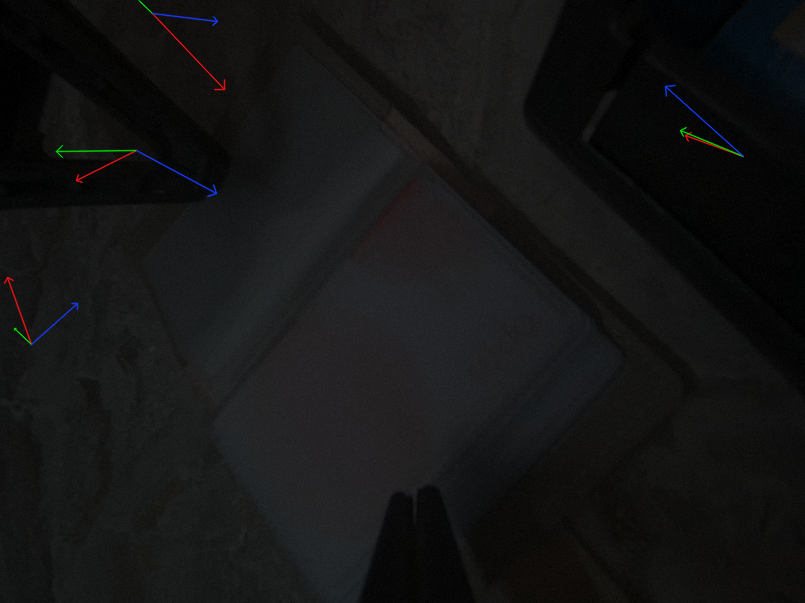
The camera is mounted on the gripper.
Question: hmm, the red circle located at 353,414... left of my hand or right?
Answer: Left

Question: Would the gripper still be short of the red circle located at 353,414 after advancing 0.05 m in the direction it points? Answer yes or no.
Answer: No

